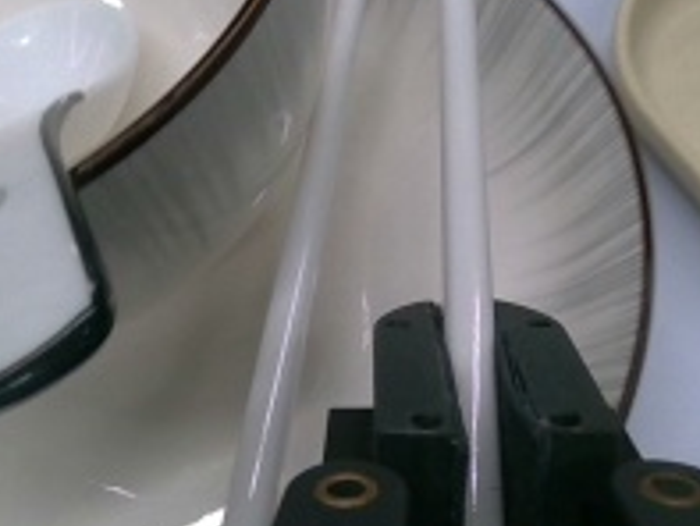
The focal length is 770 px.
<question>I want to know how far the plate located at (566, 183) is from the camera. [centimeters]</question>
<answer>~13.7 cm</answer>
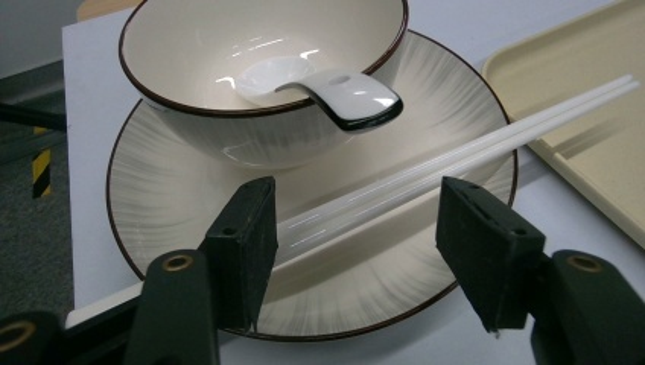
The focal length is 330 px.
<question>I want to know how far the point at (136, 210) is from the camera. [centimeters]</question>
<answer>~14.4 cm</answer>
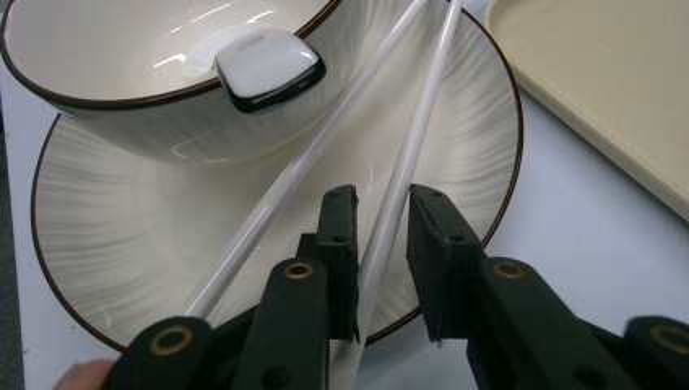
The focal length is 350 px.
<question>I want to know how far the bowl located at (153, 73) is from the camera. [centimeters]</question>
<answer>~14.1 cm</answer>
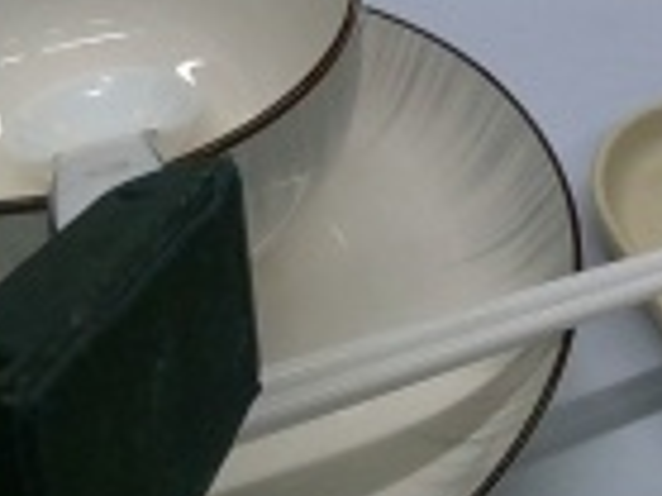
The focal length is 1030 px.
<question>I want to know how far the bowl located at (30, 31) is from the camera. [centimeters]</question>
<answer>~24.9 cm</answer>
